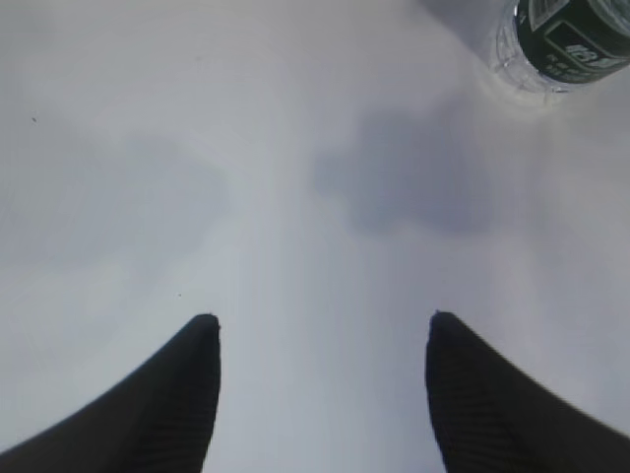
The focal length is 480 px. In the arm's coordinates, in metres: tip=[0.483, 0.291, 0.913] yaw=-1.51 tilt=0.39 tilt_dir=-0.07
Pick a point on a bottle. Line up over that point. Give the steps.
Bottle: at (558, 46)
Where the gripper would land: (306, 284)
Gap right in the picture ≈ 0.107 m
Gap up in the picture ≈ 0.110 m
Picture right, in the arm's axes = (cos(yaw), sin(yaw)) = (cos(-1.51), sin(-1.51)) = (0.061, -0.998)
Picture up, in the arm's axes = (-sin(yaw), cos(yaw)) = (0.998, 0.061)
Move = gap right × picture right + gap up × picture up = 0.107 × (0.061, -0.998) + 0.110 × (0.998, 0.061) = (0.116, -0.100) m
New position = tip + move = (0.483, 0.291) + (0.116, -0.100) = (0.599, 0.191) m
Distance to move = √(0.116² + (-0.100)²) = 0.153 m
Lined up before the move (within 0.02 m)? 0.153 ≥ 0.02, so no
